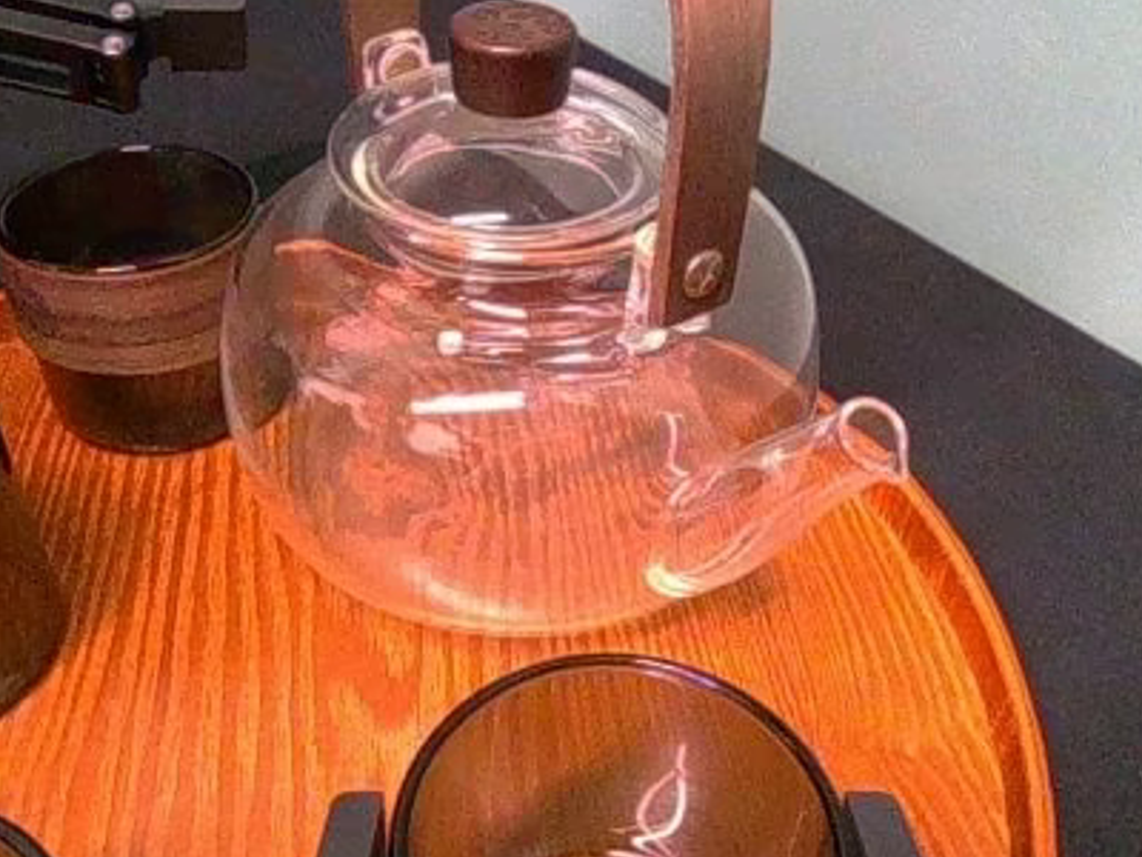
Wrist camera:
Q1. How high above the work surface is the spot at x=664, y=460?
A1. Its height is 2.4 inches.

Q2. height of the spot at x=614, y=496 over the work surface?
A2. Its height is 2.1 inches.

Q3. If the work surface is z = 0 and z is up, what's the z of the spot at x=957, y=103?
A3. It's 1.8 inches up.

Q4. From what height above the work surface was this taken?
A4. The camera is at 8.1 inches.

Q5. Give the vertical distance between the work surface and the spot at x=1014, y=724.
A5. Its height is 0.7 inches.

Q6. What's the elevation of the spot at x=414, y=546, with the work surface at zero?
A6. Its height is 1.4 inches.

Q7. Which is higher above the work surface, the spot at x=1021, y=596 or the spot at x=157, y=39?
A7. The spot at x=157, y=39 is higher.

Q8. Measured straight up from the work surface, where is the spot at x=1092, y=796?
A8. Its height is 0.0 inches.

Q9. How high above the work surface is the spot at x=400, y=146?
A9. Its height is 3.9 inches.

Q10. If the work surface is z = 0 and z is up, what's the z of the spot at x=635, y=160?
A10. Its height is 3.9 inches.

